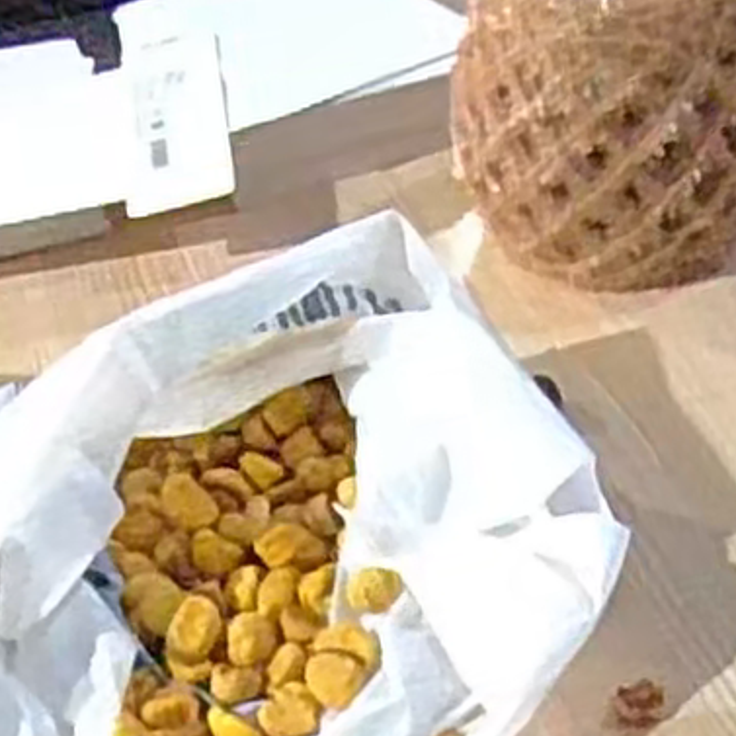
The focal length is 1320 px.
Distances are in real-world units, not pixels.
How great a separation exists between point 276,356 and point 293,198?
22.9 centimetres

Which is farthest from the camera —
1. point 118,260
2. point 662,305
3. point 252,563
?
point 118,260

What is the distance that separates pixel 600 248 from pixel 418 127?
17.3 cm

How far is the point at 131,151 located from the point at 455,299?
0.27m

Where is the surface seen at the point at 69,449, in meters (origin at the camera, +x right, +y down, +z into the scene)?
(-0.108, 0.031, 0.490)

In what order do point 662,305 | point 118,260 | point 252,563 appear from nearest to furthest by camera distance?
1. point 252,563
2. point 662,305
3. point 118,260

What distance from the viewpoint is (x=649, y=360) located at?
2.009 ft

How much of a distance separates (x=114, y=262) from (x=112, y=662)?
0.31 m

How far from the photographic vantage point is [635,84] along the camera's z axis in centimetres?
58.3

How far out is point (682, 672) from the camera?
46.7 cm

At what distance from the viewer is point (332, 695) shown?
461mm

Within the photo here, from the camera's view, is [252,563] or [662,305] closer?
[252,563]

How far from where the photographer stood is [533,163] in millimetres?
620

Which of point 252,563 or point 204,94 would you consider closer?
point 252,563

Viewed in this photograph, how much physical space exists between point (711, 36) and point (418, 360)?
0.20 m

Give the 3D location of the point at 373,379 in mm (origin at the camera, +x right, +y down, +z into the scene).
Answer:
(3, 5, 531)

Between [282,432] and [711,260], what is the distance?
231mm

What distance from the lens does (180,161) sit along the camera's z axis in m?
0.71

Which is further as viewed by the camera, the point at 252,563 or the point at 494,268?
the point at 494,268

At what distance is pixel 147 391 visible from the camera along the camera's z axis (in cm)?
50.2

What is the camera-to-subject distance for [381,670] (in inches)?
17.86

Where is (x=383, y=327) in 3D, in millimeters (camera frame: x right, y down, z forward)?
(7, -16, 535)

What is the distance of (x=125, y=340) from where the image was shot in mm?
492
